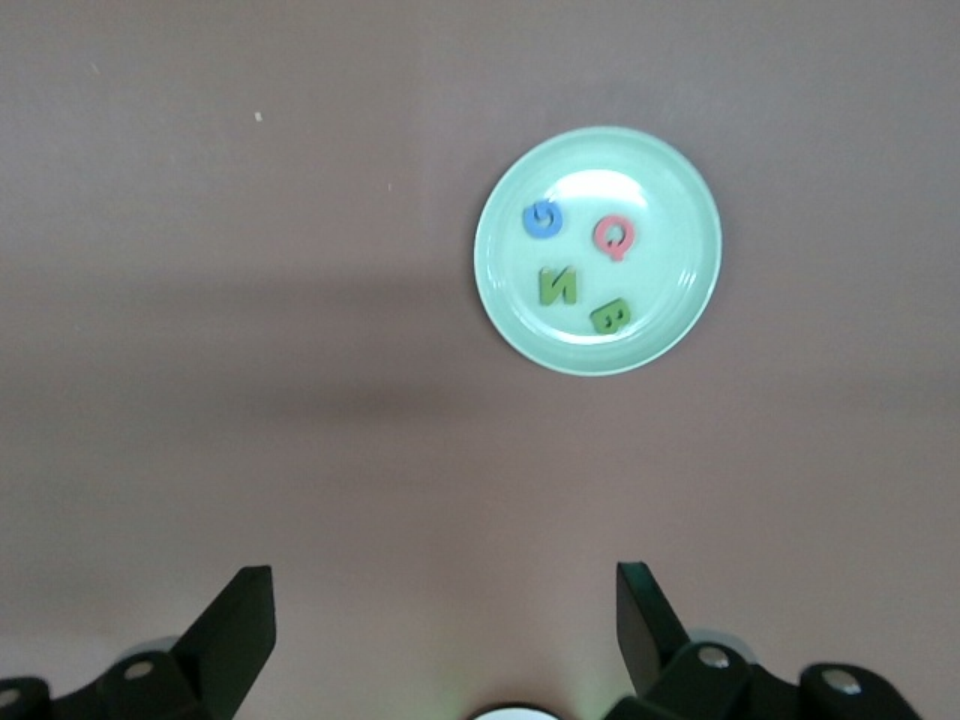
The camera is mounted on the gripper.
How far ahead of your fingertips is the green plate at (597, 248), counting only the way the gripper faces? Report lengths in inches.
approximately 13 inches

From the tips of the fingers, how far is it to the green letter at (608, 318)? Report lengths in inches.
approximately 15 inches

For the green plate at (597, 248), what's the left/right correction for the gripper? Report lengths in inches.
right 4 inches

